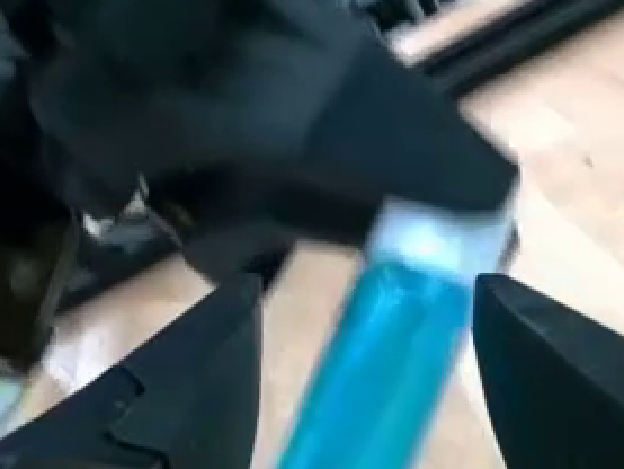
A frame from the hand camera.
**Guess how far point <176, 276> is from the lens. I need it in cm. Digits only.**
55.4

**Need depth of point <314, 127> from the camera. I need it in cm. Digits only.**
12.7

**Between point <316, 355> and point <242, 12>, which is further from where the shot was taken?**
point <316, 355>

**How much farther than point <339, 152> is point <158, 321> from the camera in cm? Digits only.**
39.3

